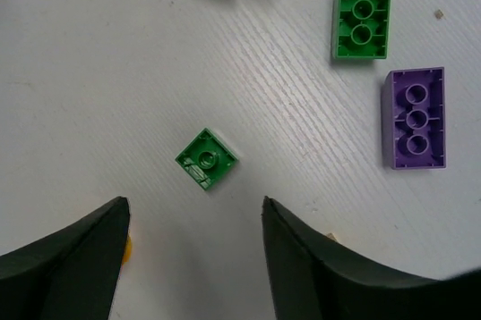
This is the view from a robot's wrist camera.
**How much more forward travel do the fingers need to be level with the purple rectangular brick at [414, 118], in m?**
roughly 0.087 m

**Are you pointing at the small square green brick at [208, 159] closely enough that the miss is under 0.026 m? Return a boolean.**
false

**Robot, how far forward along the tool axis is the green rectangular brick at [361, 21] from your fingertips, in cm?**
roughly 13.5 cm

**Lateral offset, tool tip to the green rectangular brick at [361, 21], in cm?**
right: 10.4 cm

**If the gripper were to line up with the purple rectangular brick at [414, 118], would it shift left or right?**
right

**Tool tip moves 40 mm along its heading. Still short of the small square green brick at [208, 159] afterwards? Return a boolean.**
true

